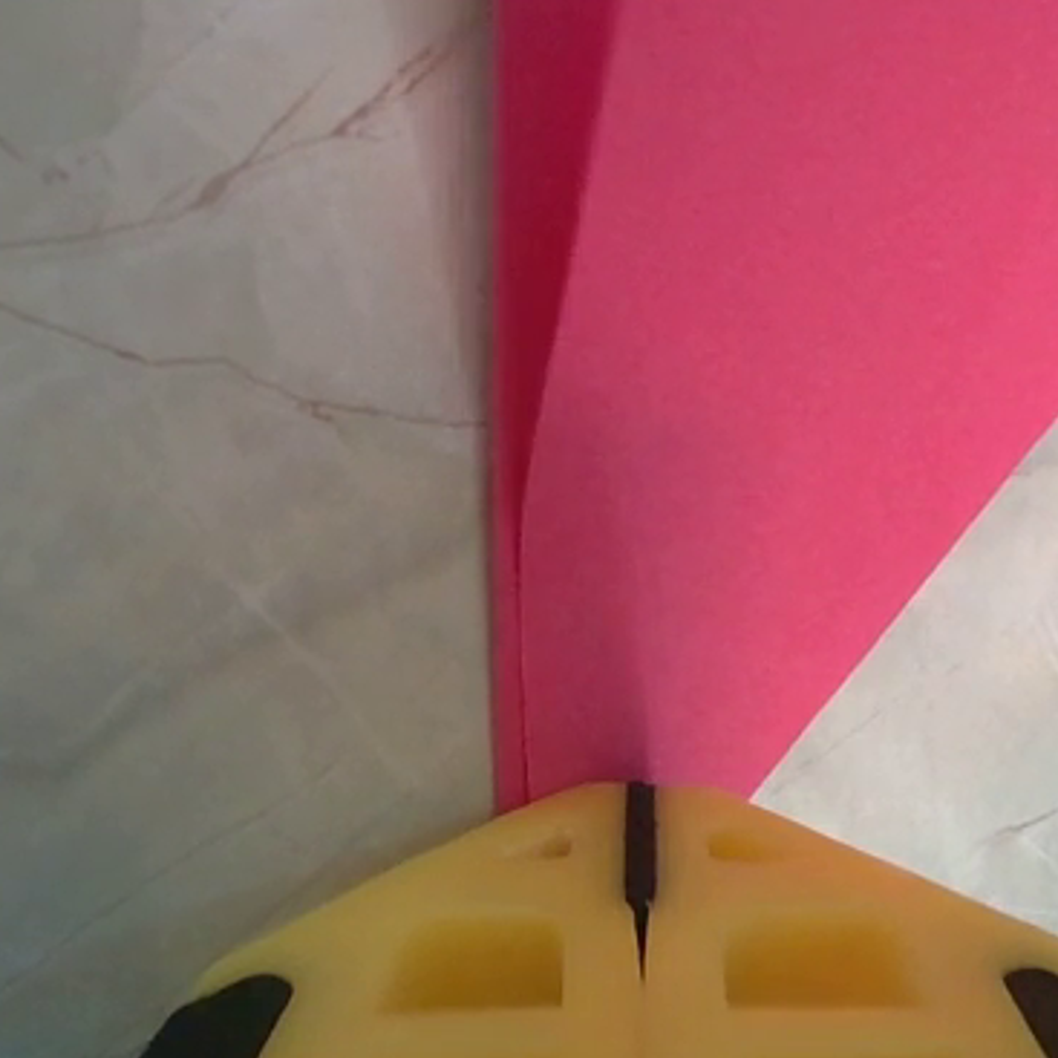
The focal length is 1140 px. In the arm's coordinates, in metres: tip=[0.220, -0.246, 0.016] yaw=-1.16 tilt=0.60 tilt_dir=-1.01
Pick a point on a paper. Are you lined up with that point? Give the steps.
Paper: pixel (915, 30)
Where the gripper would land if it went straight down: (625, 833)
Error right in the picture ≈ 0.021 m
Error up in the picture ≈ 0.063 m
Picture right, in the arm's axes = (cos(yaw), sin(yaw)) = (cos(-1.16), sin(-1.16)) = (0.399, -0.917)
Picture up, in the arm's axes = (-sin(yaw), cos(yaw)) = (0.917, 0.399)
Move = error right × picture right + error up × picture up = 0.021 × (0.399, -0.917) + 0.063 × (0.917, 0.399) = (0.066, 0.006) m
Target = tip + move = (0.220, -0.246) + (0.066, 0.006) = (0.286, -0.240) m
Length of the move = √(0.066² + 0.006²) = 0.066 m
Lined up (within 0.02 m)? 0.066 ≥ 0.02, so no
